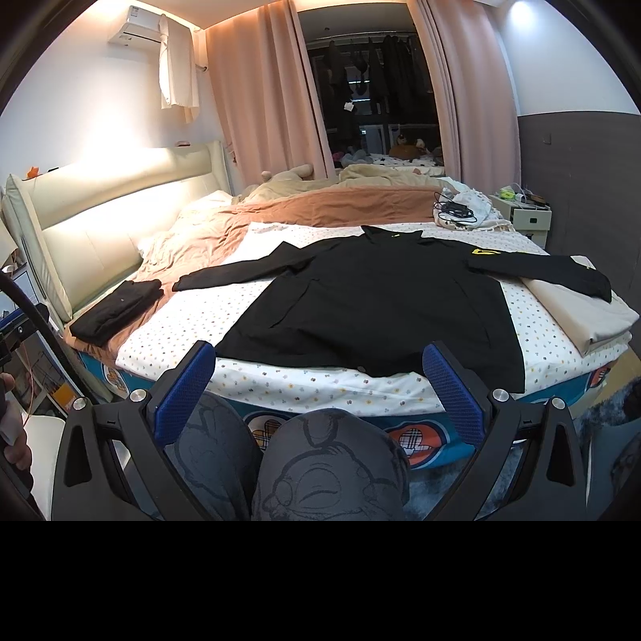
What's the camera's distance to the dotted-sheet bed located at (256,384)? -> 33.5 centimeters
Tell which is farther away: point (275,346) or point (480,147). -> point (480,147)
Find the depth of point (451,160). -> 148.5 centimeters
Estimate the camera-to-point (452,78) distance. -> 122.7 centimeters
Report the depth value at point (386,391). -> 29.5 centimeters
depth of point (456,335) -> 32.7 centimeters
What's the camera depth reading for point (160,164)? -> 113.4 centimeters
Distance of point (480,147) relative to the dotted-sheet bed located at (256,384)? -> 202.7 centimeters
